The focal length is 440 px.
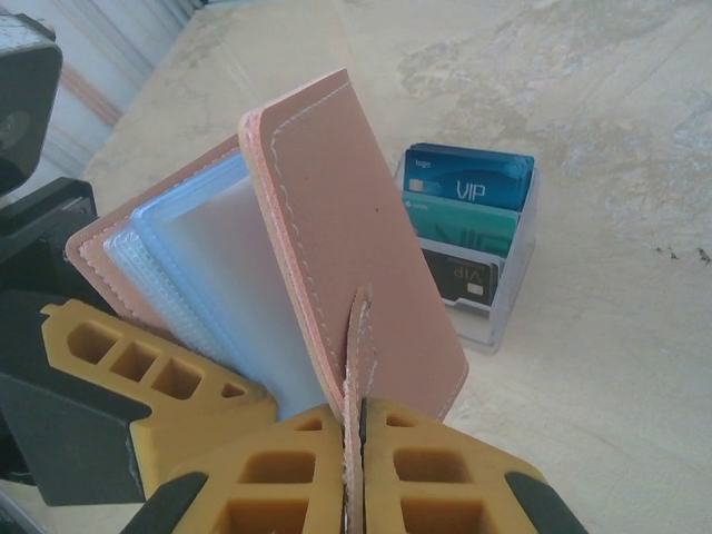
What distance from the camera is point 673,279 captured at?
0.946 ft

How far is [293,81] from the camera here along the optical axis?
55.1cm

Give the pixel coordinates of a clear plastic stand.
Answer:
[522,267]

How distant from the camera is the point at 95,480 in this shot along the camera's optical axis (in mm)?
114

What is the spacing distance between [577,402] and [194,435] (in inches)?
9.93

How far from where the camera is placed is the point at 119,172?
0.61 meters

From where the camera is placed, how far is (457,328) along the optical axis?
32.5 cm

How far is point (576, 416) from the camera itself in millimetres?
274

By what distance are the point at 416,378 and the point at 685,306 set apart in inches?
10.05

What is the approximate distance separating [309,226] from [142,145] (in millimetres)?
627

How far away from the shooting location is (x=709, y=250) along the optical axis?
0.946ft

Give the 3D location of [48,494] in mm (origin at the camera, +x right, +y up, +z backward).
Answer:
(-84, -63, -120)

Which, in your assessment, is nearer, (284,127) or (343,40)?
(284,127)

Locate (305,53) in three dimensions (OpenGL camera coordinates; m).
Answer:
(-0.063, 0.275, -0.570)

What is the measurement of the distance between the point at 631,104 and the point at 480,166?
6.47 inches

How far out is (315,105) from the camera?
0.09m

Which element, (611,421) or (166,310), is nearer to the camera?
(166,310)

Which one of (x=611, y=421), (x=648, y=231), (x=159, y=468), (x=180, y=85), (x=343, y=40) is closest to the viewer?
(x=159, y=468)
